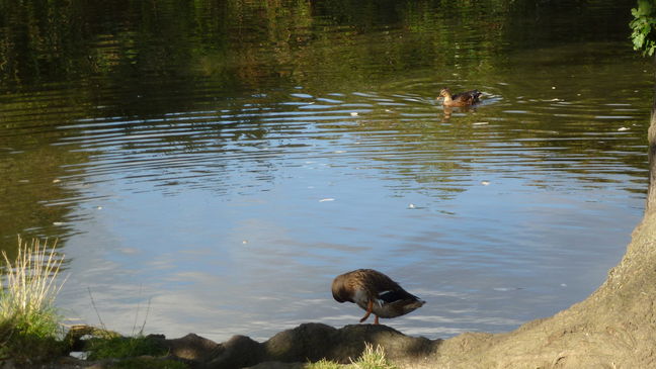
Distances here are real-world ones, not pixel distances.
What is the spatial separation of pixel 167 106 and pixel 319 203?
13.9 meters

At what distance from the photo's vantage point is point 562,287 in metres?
17.5

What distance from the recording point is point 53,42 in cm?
5875

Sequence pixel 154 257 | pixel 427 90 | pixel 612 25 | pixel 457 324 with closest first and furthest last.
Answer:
1. pixel 457 324
2. pixel 154 257
3. pixel 427 90
4. pixel 612 25

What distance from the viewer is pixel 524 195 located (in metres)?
23.5

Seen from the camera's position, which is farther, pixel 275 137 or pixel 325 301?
pixel 275 137

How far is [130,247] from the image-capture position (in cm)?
2064

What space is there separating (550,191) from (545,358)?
12.0m

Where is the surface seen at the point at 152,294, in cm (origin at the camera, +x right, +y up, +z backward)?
(-164, -103, -1778)

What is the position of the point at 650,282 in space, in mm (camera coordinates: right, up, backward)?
(2075, -632, -12234)

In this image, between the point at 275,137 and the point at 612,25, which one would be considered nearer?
the point at 275,137

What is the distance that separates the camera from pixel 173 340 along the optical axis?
13906 millimetres

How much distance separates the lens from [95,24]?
68250 millimetres

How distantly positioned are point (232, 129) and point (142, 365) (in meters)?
19.9

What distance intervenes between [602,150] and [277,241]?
8532mm

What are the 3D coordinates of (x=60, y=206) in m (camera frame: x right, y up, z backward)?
(-3.38, -0.28, -23.97)

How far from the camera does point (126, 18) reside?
236ft

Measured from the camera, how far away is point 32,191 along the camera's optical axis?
2553cm

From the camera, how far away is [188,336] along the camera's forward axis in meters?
14.0

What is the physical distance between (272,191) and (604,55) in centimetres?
2262

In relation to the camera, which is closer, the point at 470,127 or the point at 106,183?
the point at 106,183

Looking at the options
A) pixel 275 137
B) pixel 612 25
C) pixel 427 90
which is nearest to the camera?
pixel 275 137

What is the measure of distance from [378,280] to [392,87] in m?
24.2
